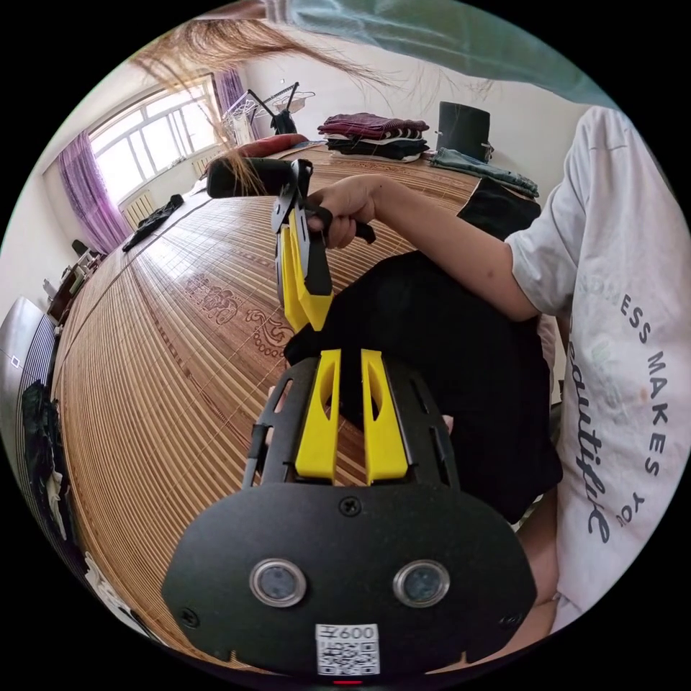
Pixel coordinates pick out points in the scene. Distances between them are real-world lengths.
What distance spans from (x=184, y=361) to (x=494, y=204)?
1081 millimetres

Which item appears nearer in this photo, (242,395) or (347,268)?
(242,395)

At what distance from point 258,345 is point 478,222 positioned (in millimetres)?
716

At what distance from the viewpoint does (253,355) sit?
0.34m

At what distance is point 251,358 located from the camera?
1.111 ft

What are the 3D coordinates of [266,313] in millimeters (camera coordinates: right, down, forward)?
(-165, -76, 384)

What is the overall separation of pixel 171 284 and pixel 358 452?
710 mm

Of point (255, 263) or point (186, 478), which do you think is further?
point (255, 263)

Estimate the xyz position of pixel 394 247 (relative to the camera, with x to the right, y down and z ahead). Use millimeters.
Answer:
(110, -253, 449)

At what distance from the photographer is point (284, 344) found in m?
0.35

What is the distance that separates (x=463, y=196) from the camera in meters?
0.59

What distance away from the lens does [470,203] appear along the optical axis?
21.28 inches

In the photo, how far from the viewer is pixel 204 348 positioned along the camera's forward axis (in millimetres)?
355

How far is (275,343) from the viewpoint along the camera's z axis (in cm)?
35.0

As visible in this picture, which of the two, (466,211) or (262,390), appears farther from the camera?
(466,211)

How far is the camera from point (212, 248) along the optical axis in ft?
1.77

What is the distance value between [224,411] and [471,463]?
1.259 ft

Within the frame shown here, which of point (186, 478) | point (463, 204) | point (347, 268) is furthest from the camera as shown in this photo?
point (463, 204)

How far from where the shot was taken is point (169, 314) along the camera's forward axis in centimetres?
41.3

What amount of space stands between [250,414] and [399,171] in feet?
3.79

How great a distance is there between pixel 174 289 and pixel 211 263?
5.61 inches

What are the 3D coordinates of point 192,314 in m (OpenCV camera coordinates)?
(-0.381, -0.091, 0.404)

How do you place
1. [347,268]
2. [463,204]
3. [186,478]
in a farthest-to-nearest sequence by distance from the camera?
[463,204] → [347,268] → [186,478]
